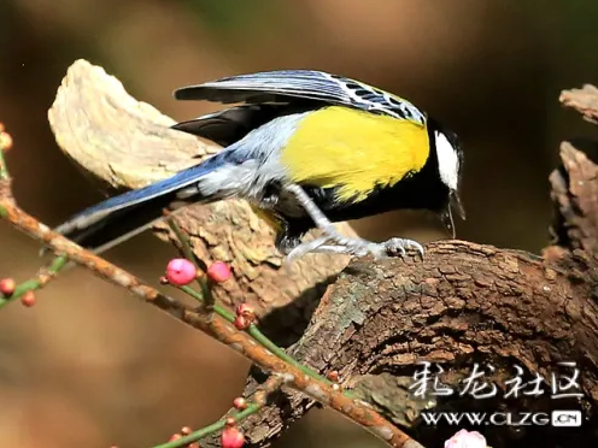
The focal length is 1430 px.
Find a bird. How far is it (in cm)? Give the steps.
Position in the image: (298, 164)
Edges: (56, 229), (461, 146)
Size in pixels = sqrt((461 - 56)^2 + (229 - 146)^2) = 413 px
Actual size ≈ 12.0 cm
Depth = focal length * actual size / size in pixels = 1430 * 12.0 / 413 = 41.5 cm
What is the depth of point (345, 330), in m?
0.364
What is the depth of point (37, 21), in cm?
51.1
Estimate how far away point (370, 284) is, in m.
0.372
